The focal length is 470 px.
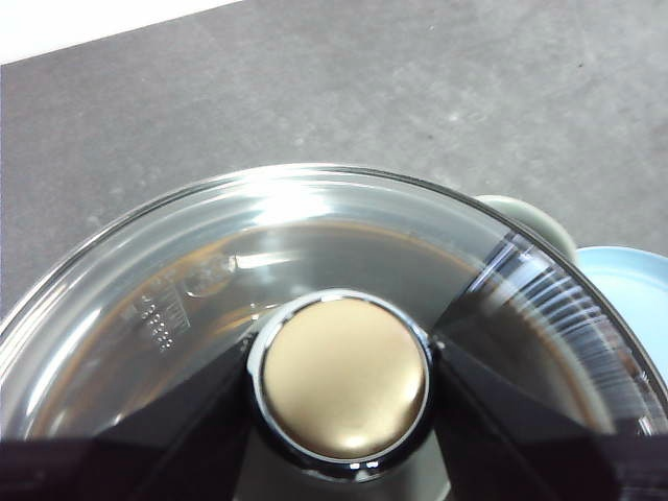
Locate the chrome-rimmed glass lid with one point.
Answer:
[312, 235]

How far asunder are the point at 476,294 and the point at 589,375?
4.5 centimetres

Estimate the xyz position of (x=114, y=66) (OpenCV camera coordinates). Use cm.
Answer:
(-23.3, -18.9, 48.8)

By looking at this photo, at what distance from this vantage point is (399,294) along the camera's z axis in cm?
18.2

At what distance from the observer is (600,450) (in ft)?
0.18

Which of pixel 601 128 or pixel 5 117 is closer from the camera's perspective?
pixel 5 117

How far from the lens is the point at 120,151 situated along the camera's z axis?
1.371ft

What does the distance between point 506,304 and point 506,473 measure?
0.10m

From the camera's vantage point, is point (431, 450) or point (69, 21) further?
point (69, 21)

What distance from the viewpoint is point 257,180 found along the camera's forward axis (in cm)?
18.8

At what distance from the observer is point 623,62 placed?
55.6 cm

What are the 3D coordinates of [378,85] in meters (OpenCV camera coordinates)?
(0.039, -0.175, 0.500)

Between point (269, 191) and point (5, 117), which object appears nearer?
point (269, 191)

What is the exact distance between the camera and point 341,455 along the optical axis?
0.306ft

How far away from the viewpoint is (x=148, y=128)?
437 mm

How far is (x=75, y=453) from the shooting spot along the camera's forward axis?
0.181 feet

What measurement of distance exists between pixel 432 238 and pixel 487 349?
1.78 inches

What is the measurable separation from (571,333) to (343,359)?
10.0 cm
